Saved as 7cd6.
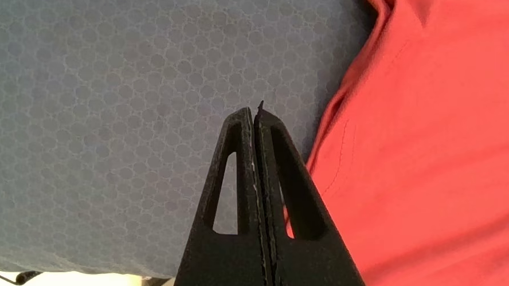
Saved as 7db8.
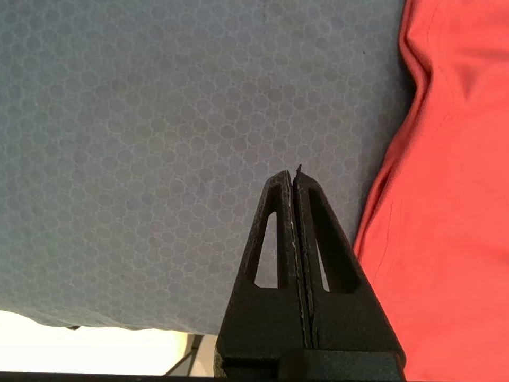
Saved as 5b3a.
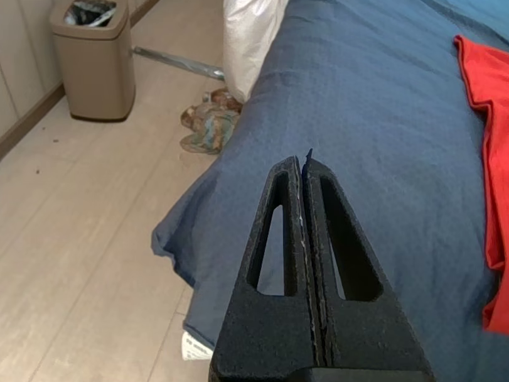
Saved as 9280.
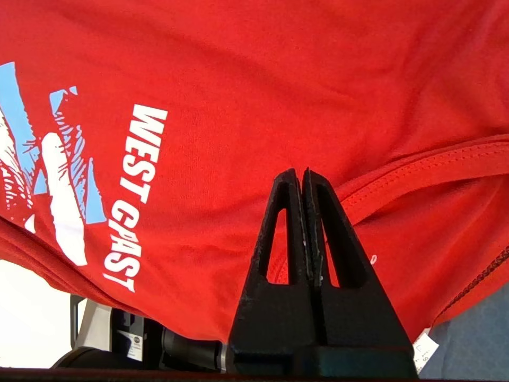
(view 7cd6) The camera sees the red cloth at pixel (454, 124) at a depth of 250 mm.
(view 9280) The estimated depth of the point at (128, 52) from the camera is 215 mm.
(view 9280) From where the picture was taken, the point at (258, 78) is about 186 mm away.
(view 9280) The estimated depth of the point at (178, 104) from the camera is 207 mm.
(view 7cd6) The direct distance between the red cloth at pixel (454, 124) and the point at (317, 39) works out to 115 mm.
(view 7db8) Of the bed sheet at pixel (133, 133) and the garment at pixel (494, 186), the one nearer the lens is the bed sheet.
